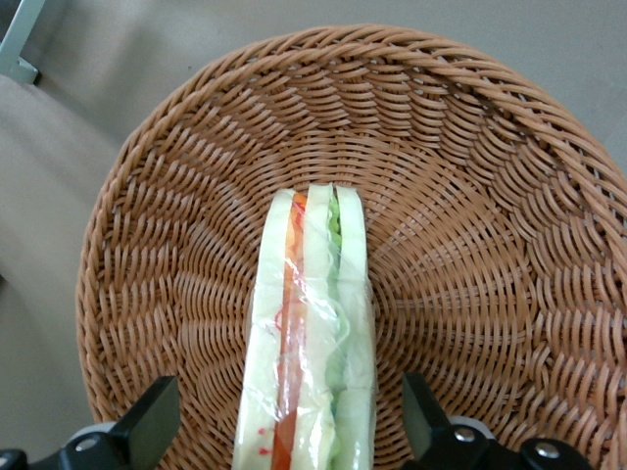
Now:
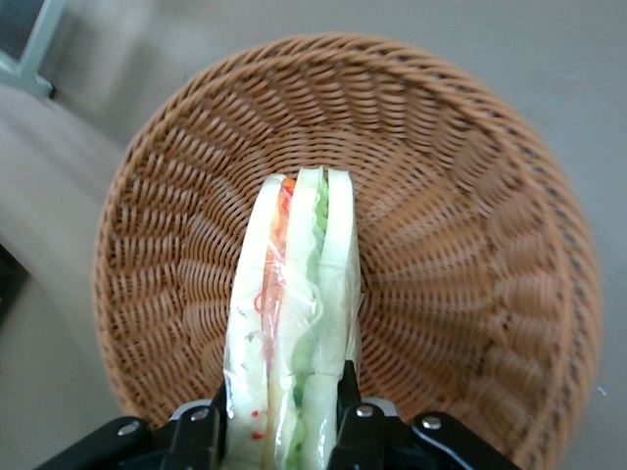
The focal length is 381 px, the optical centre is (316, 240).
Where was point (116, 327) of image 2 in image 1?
[101, 349]
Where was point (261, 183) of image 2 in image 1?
[273, 192]
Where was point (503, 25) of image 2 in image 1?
[552, 28]
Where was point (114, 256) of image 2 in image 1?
[102, 267]
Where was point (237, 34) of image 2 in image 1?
[250, 24]
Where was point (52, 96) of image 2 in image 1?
[37, 82]
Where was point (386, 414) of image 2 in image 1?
on the gripper
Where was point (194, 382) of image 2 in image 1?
[188, 411]
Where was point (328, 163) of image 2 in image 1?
[352, 172]
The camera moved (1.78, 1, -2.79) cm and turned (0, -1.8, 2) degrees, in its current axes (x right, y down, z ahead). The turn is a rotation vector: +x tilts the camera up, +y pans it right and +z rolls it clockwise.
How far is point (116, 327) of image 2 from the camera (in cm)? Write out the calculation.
Match in image 1: (101, 349)
Lens distortion: small
Corrected for the turn = (101, 349) rotated by (0, 1.8, -2) degrees = (120, 354)
Shift in y = 354 − 327 = 27 px
Pixels from centre = 354 − 240 = 114 px
Depth = (focal length × move down − pixels from centre × move ahead) / shift = (381 × 1 − 114 × (-2.79)) / 27 = (381 − (-318.06)) / 27 = 699.06 / 27 = 25.9 cm
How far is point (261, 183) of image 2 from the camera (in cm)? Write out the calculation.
Match in image 1: (273, 192)
Lens distortion: small
Corrected for the turn = (273, 192) rotated by (0, 1.8, -2) degrees = (283, 193)
Shift in x = 283 − 261 = 22 px
Pixels from centre = 283 − 316 = -33 px
Depth = (focal length × move right − pixels from centre × move ahead) / shift = (381 × 1.78 − (-33) × (-2.79)) / 22 = (678.18 − 92.07) / 22 = 586.11 / 22 = 26.6 cm
